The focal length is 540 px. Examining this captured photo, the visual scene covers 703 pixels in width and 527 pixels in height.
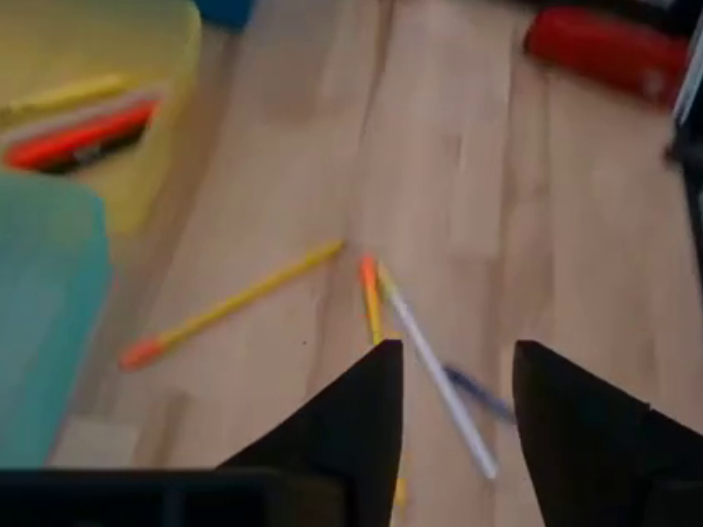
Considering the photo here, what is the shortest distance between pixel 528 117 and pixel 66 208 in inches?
16.31

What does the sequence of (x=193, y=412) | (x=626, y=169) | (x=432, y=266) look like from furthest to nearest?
1. (x=626, y=169)
2. (x=432, y=266)
3. (x=193, y=412)

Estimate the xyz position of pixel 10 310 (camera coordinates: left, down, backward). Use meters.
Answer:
(0.214, 0.030, -0.368)

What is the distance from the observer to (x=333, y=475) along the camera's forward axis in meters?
0.058

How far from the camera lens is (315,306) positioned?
40.1cm

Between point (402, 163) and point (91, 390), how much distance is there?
0.967ft

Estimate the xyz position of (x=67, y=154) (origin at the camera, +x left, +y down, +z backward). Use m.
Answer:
(0.206, -0.079, -0.425)

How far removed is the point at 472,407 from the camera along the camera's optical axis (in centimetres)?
38.1

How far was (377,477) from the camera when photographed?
7.5cm

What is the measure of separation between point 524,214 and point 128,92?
35.0 centimetres

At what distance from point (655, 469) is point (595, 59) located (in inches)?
23.96

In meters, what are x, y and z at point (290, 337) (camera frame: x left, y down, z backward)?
(0.042, 0.052, -0.387)

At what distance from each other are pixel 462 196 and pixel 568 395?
412mm

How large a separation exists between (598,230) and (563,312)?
0.102 m

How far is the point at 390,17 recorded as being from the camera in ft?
1.890

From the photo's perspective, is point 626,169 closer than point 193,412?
No

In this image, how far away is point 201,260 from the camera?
406 mm

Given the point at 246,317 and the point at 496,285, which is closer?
the point at 246,317

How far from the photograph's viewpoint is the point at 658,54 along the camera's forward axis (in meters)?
0.542

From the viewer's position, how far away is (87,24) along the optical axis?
49.5 cm

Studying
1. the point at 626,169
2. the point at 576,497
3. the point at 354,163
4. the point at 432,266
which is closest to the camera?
the point at 576,497

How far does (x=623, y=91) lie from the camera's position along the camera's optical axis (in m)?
0.580

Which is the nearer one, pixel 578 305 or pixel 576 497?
pixel 576 497
